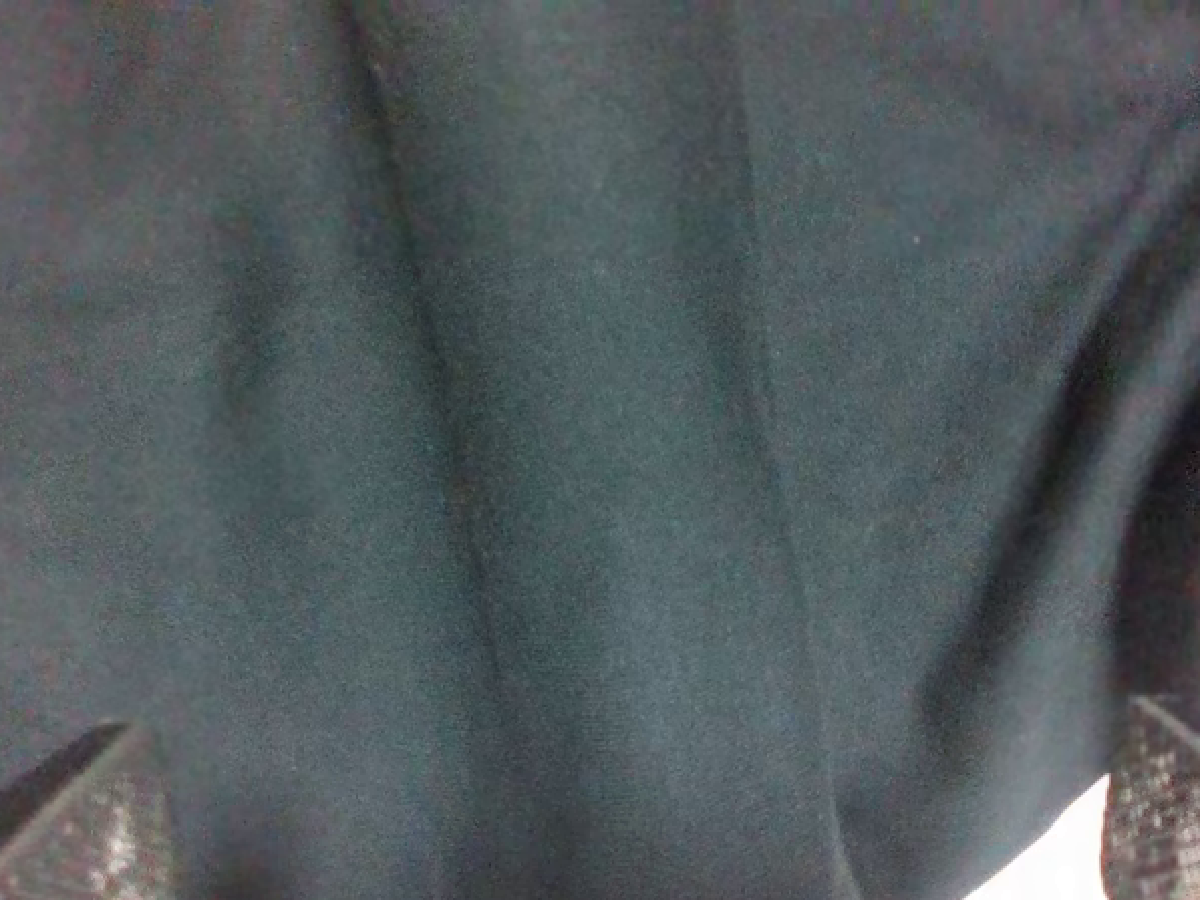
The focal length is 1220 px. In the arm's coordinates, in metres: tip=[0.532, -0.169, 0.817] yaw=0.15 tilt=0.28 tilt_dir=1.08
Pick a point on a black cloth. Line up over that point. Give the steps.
Black cloth: pixel (518, 645)
Going straight down, the gripper lands at: (538, 608)
Gap right in the picture ≈ -0.003 m
Gap up in the picture ≈ -0.006 m
Picture right, in the arm's axes = (cos(yaw), sin(yaw)) = (cos(0.15), sin(0.15)) = (0.989, 0.149)
Picture up, in the arm's axes = (-sin(yaw), cos(yaw)) = (-0.149, 0.989)
Move = gap right × picture right + gap up × picture up = -0.003 × (0.989, 0.149) + (-0.006) × (-0.149, 0.989) = (-0.002, -0.006) m
Target = tip + move = (0.532, -0.169) + (-0.002, -0.006) = (0.530, -0.175) m
Length of the move = √((-0.002)² + (-0.006)²) = 0.006 m
Lined up before moving (within 0.02 m)? 0.006 < 0.02, so yes
